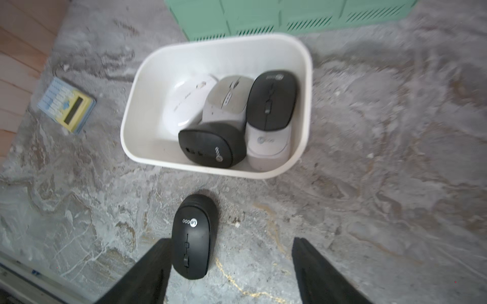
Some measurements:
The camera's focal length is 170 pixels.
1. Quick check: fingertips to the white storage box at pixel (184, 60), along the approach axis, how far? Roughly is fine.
Still 24 cm.
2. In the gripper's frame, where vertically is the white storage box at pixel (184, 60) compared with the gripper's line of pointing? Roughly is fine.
You need 9 cm up.
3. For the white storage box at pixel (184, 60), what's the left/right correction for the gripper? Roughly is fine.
Best guess: 8 cm to the left.
